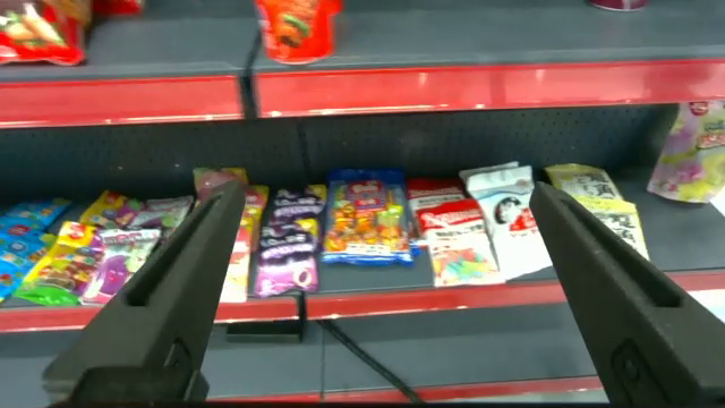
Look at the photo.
I'd like to know the distance between the sweet packets near (363,215) and point (205,135). (in inches) Round it. -> About 14 inches.
am i right that point (284,127) is further from camera than point (589,295)
True or false? -> True.
Depth estimate for the sweet packets near (363,215), please. (in inches) Round it. -> About 28 inches.
Determine whether point (229,49) is positioned farther from the camera than point (342,268). True or false? -> False.
